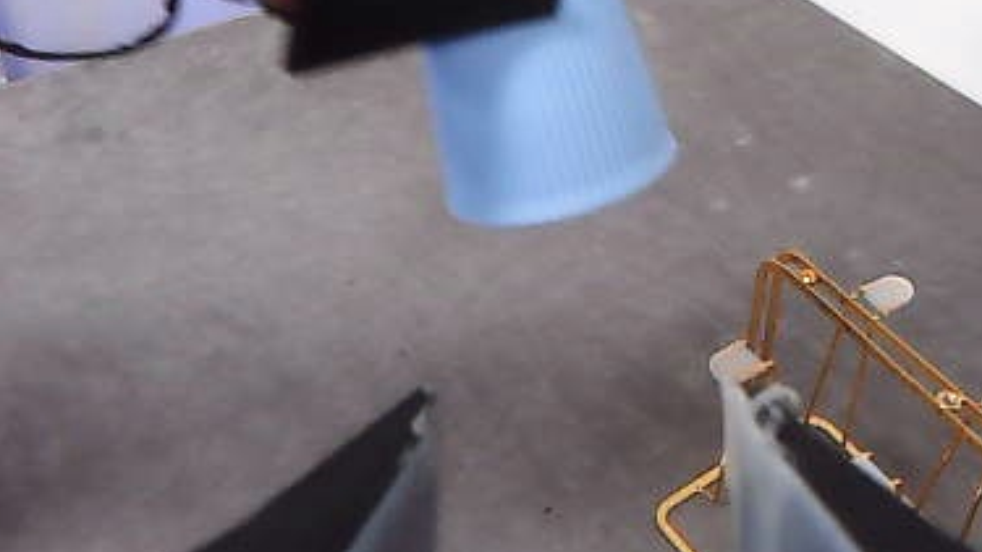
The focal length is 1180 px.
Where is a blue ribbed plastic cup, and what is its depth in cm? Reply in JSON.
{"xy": [551, 129], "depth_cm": 39.5}
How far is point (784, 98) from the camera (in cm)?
96.4
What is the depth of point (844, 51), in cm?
102.3
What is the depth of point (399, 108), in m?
0.913
